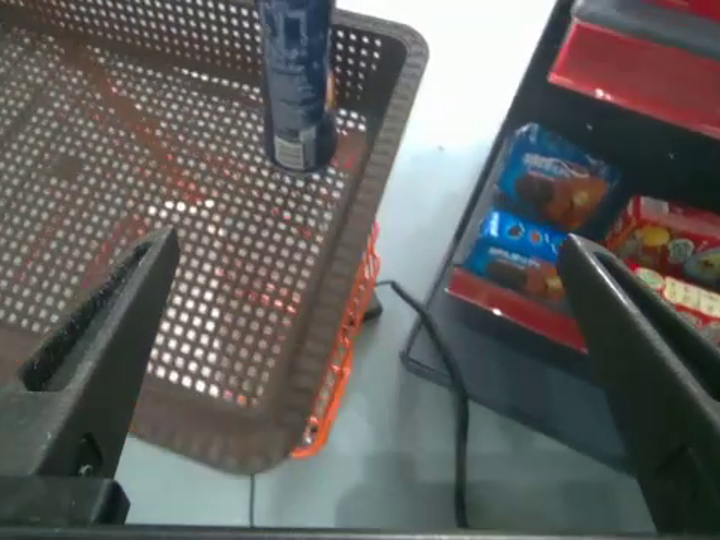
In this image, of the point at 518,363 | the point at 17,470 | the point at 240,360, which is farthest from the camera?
the point at 518,363

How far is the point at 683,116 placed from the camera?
1.097 feet

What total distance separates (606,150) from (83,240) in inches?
21.91

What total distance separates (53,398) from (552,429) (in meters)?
0.955

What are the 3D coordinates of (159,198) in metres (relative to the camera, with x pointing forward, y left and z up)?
(0.380, 0.158, 0.056)

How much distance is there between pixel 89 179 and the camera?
0.383 metres

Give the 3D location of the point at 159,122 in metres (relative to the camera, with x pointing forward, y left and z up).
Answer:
(0.410, 0.171, 0.126)

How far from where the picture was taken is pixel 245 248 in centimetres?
36.5

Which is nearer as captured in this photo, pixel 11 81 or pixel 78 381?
pixel 78 381

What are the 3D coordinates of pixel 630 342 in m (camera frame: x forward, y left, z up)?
(0.099, -0.052, -0.014)

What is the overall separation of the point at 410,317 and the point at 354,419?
0.240 meters

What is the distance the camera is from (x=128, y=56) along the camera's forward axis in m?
0.438

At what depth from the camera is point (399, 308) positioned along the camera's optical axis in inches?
41.65

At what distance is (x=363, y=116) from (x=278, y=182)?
0.097 m

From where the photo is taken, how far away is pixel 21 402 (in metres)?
0.074

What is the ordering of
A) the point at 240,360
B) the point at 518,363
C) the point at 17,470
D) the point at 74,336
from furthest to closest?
the point at 518,363 → the point at 240,360 → the point at 74,336 → the point at 17,470

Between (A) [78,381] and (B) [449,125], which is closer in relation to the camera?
(A) [78,381]

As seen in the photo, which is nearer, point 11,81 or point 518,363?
point 11,81

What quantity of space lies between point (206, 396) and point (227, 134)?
217 millimetres

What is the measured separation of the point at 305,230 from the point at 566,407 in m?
0.736

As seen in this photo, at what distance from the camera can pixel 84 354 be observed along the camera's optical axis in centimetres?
8.6

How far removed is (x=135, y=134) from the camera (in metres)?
0.403

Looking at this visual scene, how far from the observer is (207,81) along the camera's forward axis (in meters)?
0.429
